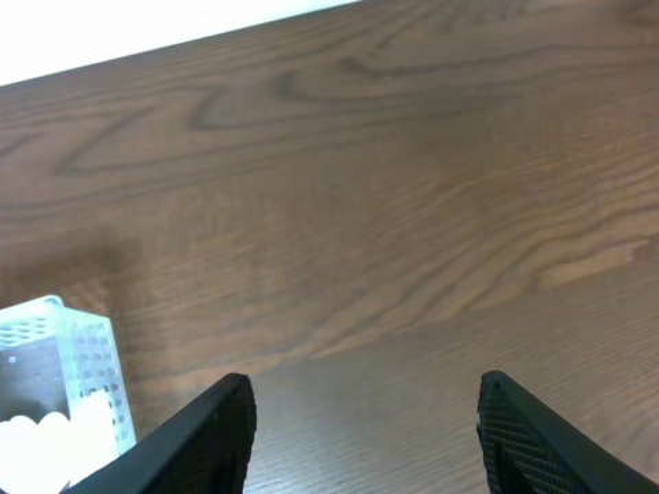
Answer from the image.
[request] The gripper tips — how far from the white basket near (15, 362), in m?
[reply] 0.440
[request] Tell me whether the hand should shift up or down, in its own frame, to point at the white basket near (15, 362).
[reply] down
